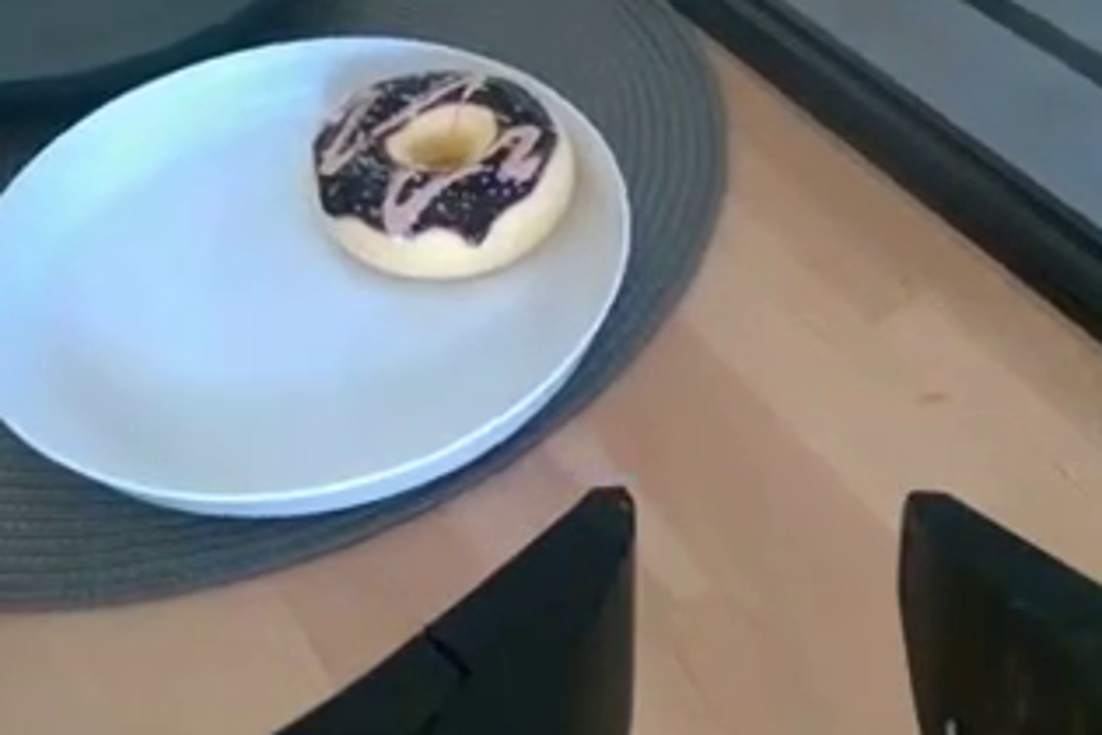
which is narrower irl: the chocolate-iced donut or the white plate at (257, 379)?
The chocolate-iced donut.
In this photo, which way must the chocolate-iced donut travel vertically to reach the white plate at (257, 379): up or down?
Down.
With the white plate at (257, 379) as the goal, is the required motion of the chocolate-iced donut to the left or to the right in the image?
Left.
